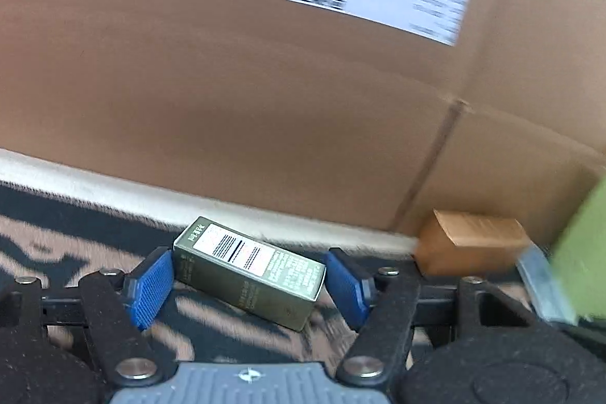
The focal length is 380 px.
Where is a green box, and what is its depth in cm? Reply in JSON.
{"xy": [275, 285], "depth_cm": 13.2}
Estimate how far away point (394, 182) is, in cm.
20.1
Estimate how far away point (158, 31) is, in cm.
14.9
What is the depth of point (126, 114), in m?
0.174
